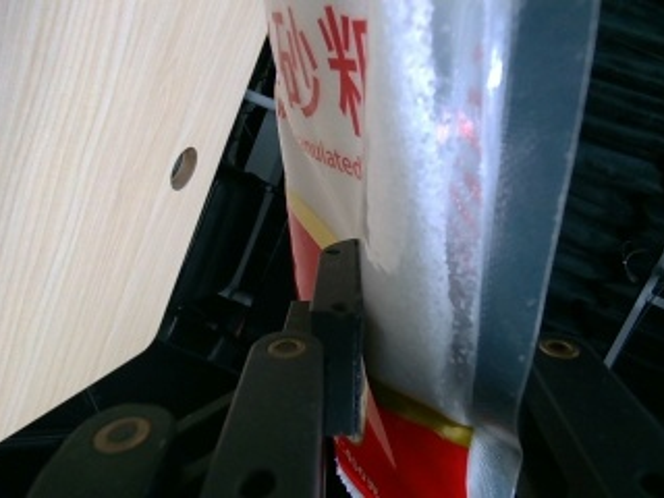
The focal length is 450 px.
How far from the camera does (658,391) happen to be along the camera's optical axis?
74.54 inches

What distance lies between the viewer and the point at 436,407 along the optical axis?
0.078m

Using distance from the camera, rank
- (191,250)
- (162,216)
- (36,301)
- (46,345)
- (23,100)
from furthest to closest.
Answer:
(191,250) > (162,216) > (46,345) > (36,301) > (23,100)

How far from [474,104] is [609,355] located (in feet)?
7.479

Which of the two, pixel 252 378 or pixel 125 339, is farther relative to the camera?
pixel 125 339

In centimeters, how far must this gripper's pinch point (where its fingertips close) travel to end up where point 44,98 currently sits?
27.4

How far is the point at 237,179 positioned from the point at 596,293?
1615 millimetres

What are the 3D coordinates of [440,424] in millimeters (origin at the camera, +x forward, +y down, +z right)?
(78, 31, 19)

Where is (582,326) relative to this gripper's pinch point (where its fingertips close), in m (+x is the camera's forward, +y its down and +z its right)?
(1.828, 0.340, 1.099)

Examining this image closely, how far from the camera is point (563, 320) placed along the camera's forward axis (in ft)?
6.413

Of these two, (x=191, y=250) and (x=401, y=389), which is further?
(x=191, y=250)

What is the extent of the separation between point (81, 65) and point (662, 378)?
7.763ft

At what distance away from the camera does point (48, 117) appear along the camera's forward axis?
0.959 ft

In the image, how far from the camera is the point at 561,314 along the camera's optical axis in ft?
6.411

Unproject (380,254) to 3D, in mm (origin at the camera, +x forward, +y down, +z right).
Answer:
(78, 1, 9)

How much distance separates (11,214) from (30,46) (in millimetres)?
105

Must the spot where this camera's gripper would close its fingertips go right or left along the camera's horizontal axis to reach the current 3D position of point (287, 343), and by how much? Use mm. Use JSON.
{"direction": "left", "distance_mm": 23}

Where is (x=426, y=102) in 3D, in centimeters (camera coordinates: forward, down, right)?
(6.3, -2.1, 1.3)

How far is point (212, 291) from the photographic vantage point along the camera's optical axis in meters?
1.472

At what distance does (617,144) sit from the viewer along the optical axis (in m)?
1.845

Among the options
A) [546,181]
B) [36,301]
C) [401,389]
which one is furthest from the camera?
[36,301]

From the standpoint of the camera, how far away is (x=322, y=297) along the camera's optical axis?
85mm

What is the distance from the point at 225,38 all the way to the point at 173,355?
1.148 m

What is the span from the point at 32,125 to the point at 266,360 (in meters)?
0.288

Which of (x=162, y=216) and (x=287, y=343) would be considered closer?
(x=287, y=343)

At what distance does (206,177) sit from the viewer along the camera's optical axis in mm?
551

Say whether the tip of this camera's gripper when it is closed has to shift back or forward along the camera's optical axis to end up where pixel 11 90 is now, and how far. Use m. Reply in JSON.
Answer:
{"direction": "forward", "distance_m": 0.148}
